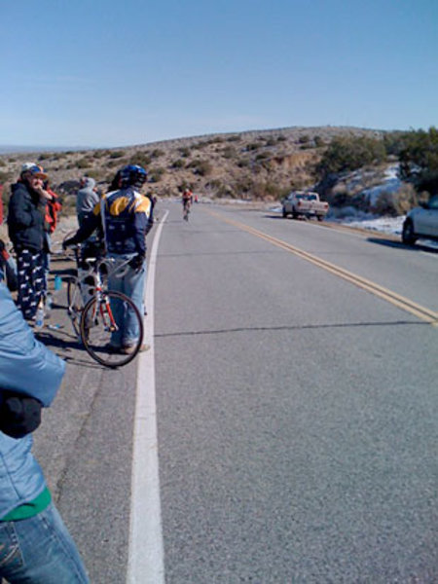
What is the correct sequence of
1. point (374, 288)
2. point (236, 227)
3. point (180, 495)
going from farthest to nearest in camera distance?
1. point (236, 227)
2. point (374, 288)
3. point (180, 495)

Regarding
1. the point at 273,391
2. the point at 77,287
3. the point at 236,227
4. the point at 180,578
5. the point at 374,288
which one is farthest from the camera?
the point at 236,227

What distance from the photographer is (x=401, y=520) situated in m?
3.38

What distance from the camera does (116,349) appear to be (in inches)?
256

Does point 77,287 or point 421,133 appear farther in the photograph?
point 421,133

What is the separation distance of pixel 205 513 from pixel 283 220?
1093 inches

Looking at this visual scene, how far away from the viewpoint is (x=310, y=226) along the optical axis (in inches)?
1043

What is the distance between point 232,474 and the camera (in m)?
3.88

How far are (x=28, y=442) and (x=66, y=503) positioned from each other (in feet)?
5.10

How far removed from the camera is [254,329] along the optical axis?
7.58m

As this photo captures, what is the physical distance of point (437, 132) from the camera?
31.0m

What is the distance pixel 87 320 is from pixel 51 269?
22.4 ft

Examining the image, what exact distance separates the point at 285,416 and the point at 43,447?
76.0 inches

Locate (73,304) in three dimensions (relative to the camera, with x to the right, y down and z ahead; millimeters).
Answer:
(-1715, 143, 6836)

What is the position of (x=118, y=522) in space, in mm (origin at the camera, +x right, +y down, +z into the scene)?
(-579, 1322, 3330)

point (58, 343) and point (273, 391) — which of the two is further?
point (58, 343)

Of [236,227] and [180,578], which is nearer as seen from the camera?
[180,578]

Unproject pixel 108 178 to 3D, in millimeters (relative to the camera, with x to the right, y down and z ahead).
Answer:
(-12562, -12894, 65938)

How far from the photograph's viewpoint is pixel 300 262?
1366 cm

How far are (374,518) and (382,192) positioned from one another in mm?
29894

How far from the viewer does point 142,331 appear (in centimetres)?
630

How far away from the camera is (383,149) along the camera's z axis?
44.2m

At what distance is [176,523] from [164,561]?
337 mm
